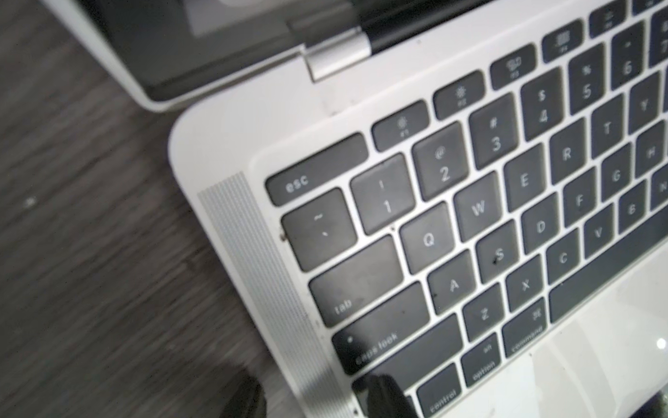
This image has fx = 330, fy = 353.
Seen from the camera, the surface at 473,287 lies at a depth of 110 mm.
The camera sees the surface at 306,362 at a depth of 89 mm.
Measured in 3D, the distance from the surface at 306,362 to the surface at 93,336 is 52 mm.
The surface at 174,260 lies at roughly 71 mm from the camera.
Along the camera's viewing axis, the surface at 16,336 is 62 mm out.
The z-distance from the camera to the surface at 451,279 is 105 mm.
